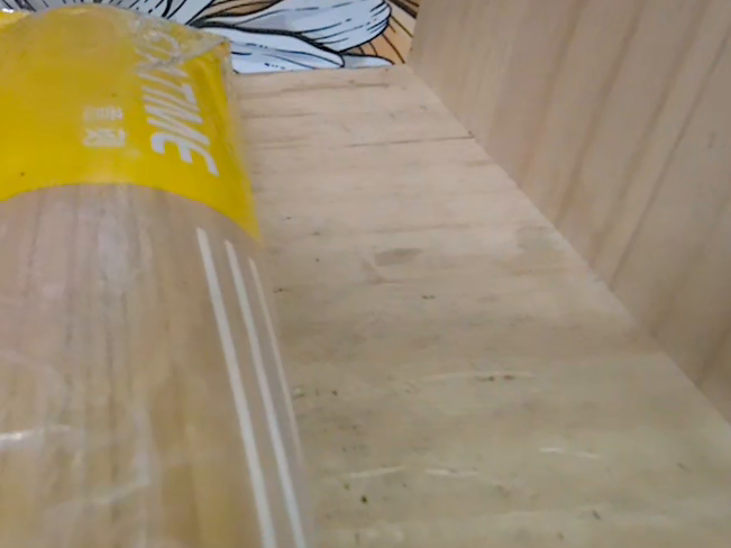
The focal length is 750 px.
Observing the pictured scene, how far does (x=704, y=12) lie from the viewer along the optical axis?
0.605ft

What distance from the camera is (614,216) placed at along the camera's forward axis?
0.21 m

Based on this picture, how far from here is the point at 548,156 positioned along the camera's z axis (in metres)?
0.23

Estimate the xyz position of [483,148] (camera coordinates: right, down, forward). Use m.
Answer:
(0.033, -0.037, 0.261)

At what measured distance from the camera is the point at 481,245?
22.2cm

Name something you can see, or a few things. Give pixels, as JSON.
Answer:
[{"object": "yellow-ended pack", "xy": [108, 366]}]

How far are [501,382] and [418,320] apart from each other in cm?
2.2

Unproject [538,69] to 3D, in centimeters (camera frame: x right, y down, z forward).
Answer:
(4.3, -5.3, 23.3)

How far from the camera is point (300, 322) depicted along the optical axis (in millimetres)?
184

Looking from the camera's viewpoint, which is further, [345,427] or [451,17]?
[451,17]

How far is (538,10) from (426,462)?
0.13 metres

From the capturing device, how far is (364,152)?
24.9 centimetres

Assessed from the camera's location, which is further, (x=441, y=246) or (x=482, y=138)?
(x=482, y=138)

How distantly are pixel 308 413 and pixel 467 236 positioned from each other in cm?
7.8

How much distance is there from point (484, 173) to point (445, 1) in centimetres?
6.4

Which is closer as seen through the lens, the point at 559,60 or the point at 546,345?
the point at 546,345

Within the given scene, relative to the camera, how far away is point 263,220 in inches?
8.39

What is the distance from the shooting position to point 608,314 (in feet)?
0.68
